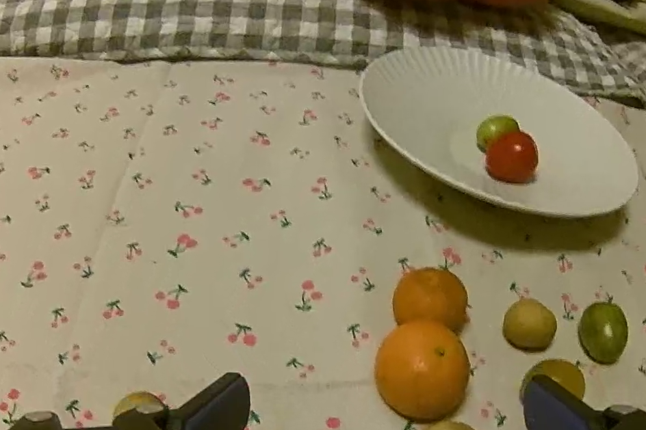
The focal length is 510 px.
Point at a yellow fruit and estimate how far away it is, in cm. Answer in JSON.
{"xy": [528, 322], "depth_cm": 25.3}
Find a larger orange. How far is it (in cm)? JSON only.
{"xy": [421, 365], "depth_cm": 20.7}
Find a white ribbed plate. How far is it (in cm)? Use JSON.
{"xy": [425, 100], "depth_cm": 38.4}
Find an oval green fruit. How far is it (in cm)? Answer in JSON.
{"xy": [497, 124], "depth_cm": 36.3}
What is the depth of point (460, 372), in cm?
21.1
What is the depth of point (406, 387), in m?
0.207
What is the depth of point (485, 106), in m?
0.409
